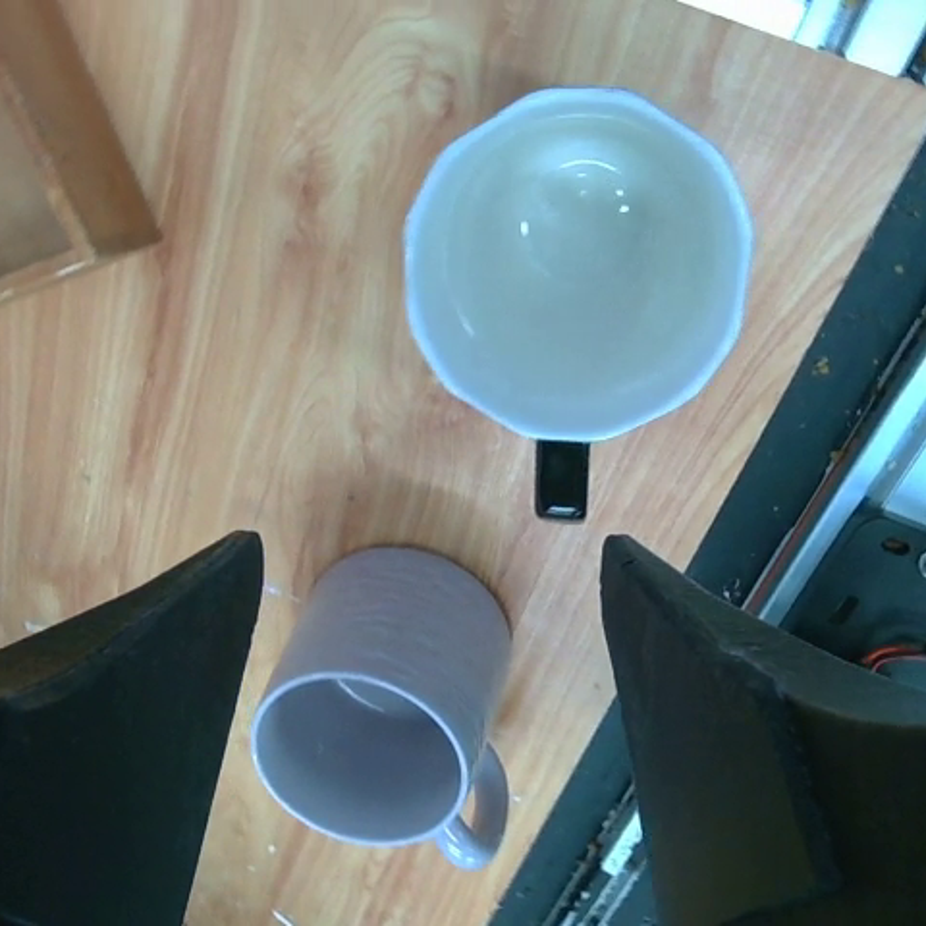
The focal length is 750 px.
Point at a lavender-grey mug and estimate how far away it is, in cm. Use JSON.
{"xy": [332, 761], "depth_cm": 33.5}
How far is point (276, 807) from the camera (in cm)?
43.8
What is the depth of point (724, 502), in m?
0.327
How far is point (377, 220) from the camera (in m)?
0.294
